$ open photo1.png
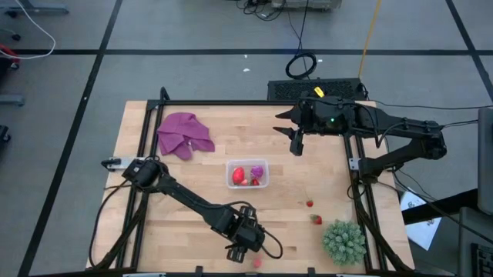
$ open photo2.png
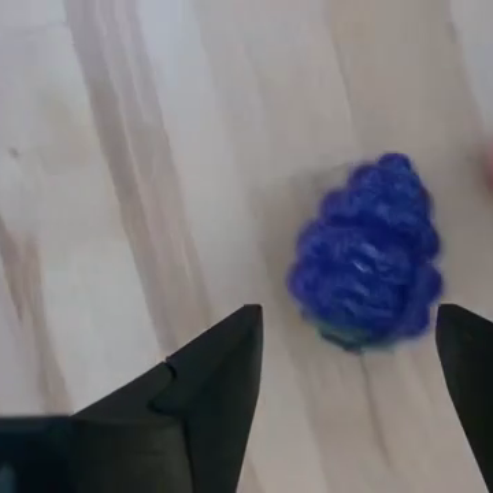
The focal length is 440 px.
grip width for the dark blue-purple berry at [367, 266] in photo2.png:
47 millimeters
